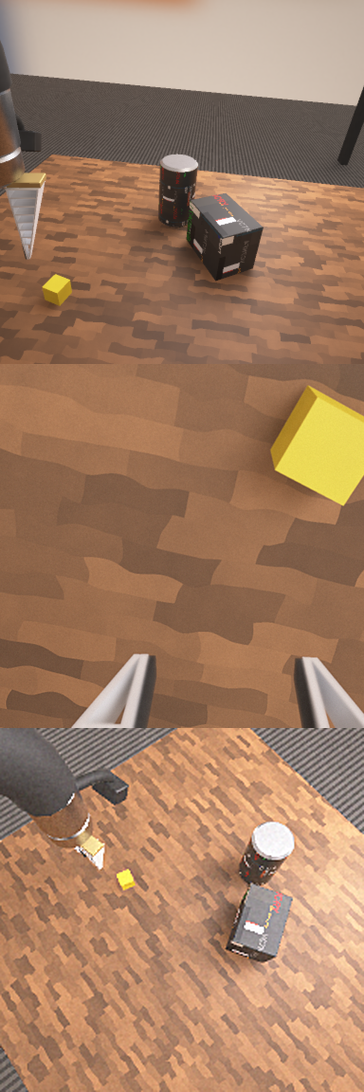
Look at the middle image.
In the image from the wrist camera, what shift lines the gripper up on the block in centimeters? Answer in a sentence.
Shift it 2.9 centimeters to the right and 2.8 centimeters up.

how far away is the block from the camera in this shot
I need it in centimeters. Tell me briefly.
16.7 centimeters from the camera.

